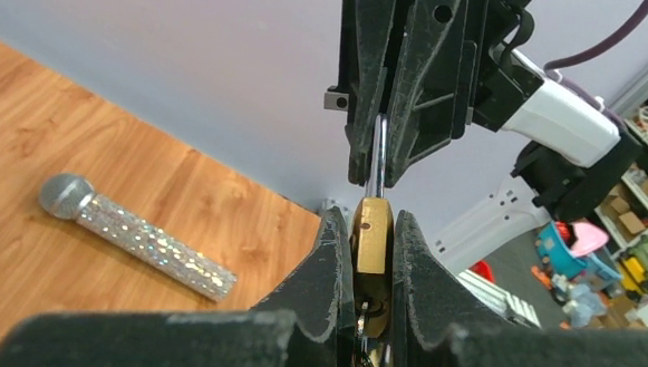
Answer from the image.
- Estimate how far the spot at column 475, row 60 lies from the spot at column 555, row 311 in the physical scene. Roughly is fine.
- Approx. 350 centimeters
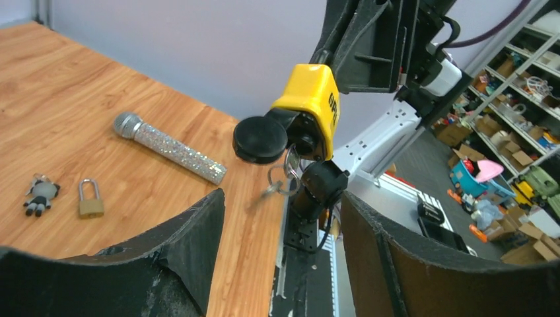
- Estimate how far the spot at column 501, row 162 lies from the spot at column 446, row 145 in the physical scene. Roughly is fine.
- Approx. 86 centimeters
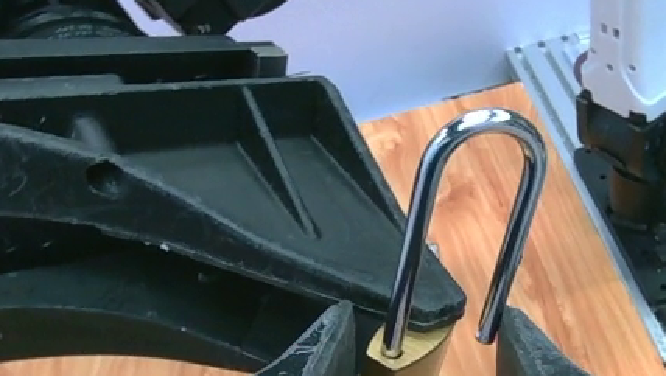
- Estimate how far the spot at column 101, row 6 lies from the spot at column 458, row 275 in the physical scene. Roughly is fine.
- Approx. 42 centimeters
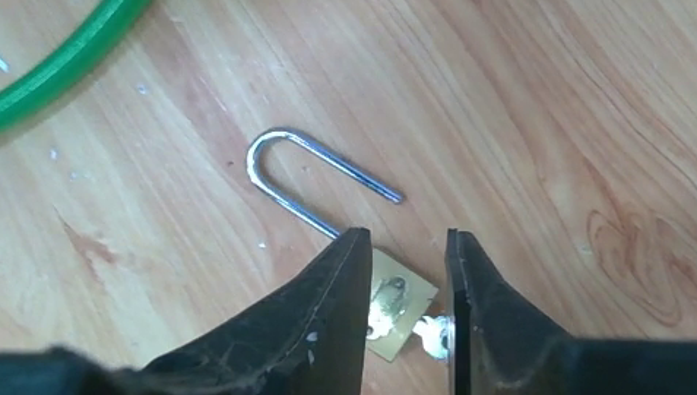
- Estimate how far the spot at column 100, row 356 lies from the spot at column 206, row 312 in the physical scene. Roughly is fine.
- Approx. 4 centimeters
